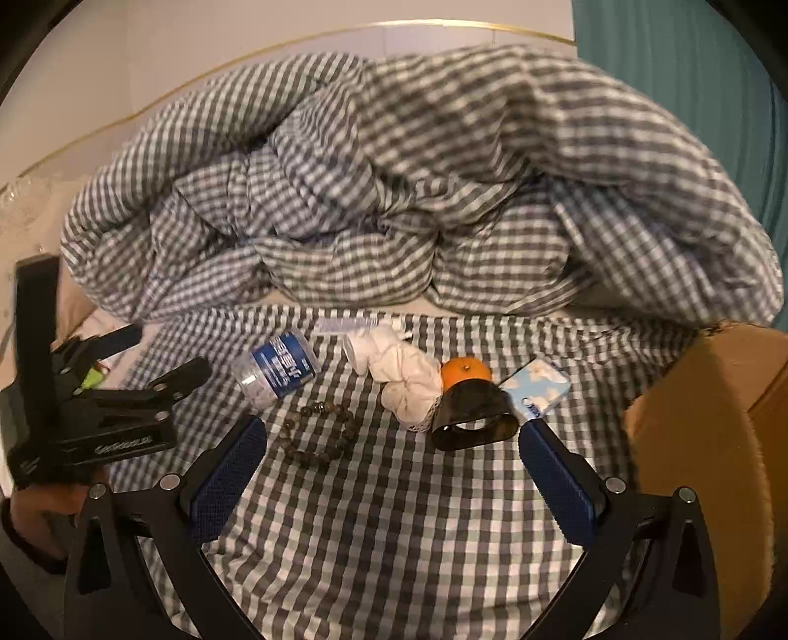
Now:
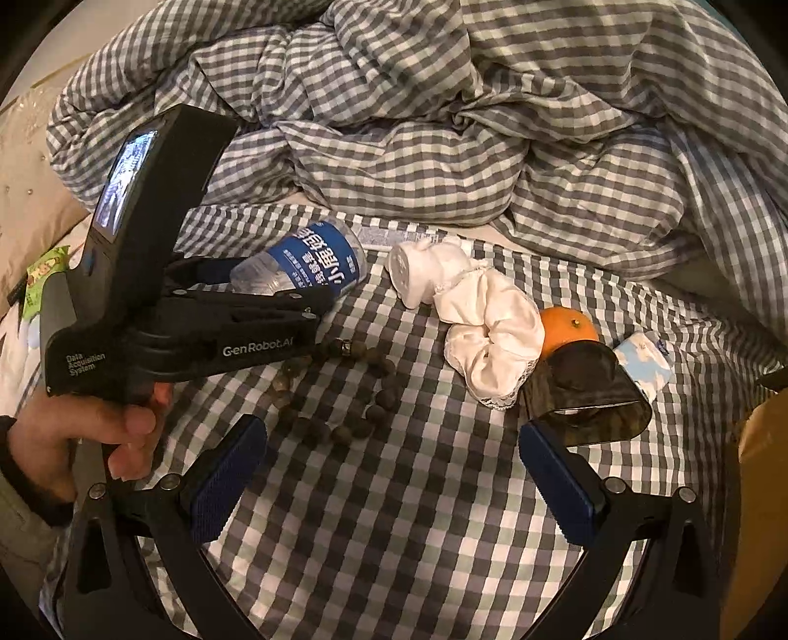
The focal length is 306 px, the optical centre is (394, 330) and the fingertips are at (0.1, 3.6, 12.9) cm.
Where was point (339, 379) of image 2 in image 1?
[319, 426]
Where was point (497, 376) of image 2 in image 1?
[412, 411]
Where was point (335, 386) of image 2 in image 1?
[317, 431]
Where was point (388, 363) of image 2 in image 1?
[348, 413]
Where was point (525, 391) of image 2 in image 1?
[434, 418]
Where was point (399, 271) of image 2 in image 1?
[349, 351]
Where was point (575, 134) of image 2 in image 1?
[462, 221]
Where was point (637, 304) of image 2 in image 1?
[541, 336]
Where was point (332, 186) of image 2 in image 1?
[299, 290]
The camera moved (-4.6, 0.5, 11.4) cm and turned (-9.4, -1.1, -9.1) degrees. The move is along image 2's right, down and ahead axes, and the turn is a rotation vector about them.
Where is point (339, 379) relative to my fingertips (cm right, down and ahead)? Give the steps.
Match in image 1: (319, 426)
Lens distortion: too large to triangulate
Estimated depth ≈ 19.1 cm
Right of the camera = (x − centre x) × depth / focal length = (339 − 394) × 19.1 / 306 = -3.4 cm
Down from the camera = (y − centre y) × depth / focal length = (379 − 330) × 19.1 / 306 = 3.1 cm
From the fingertips = (right, down, depth) − fingertips = (-3.4, 3.1, 19.1) − (0.1, 3.6, 12.9) = (-3.5, -0.5, 6.2) cm
Between the fingers? no
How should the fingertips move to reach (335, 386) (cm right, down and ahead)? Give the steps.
Match in image 1: (317, 431)
Lens distortion: too large to triangulate
Estimated depth ≈ 18.8 cm
Right of the camera ≈ -3.8 cm
Down from the camera ≈ 3.6 cm
From the fingertips = (right, down, depth) − fingertips = (-3.8, 3.6, 18.8) − (0.1, 3.6, 12.9) = (-3.9, 0.0, 5.9) cm
Between the fingers? no
